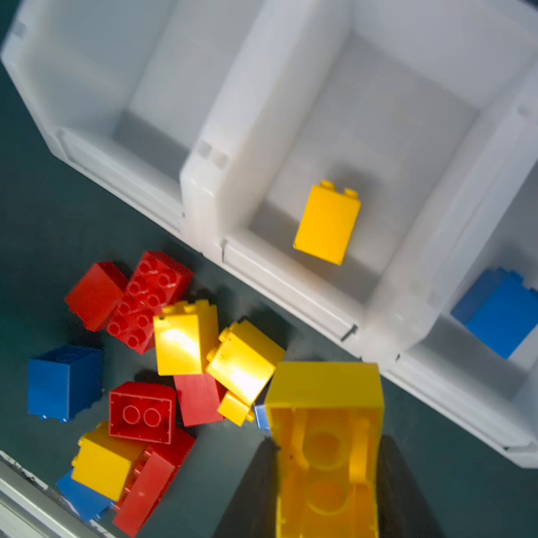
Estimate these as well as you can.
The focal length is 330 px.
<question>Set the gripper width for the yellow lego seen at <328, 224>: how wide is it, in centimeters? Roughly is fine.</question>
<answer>3 centimeters</answer>
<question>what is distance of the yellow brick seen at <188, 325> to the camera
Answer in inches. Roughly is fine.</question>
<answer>9 inches</answer>
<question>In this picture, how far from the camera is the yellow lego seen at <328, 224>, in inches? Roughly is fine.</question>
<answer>8 inches</answer>
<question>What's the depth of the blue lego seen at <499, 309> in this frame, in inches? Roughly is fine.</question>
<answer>8 inches</answer>
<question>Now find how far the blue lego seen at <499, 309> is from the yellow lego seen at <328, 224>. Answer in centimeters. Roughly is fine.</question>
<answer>11 centimeters</answer>
